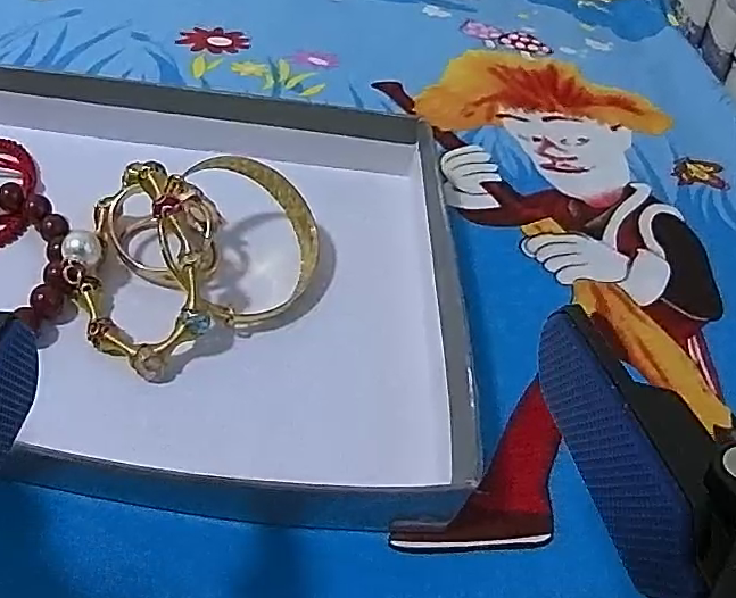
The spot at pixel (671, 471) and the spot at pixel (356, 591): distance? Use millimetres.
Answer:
131 millimetres
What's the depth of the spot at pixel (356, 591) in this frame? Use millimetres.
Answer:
188 millimetres
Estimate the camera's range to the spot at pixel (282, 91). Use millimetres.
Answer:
350 millimetres
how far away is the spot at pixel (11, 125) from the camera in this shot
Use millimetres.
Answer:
280 millimetres
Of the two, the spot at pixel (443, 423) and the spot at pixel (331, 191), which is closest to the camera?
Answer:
The spot at pixel (443, 423)
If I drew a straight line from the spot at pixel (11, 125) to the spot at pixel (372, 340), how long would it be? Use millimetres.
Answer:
187 millimetres
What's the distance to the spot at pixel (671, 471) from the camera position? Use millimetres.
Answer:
79 millimetres
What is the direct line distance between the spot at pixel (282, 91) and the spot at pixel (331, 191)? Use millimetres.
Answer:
87 millimetres
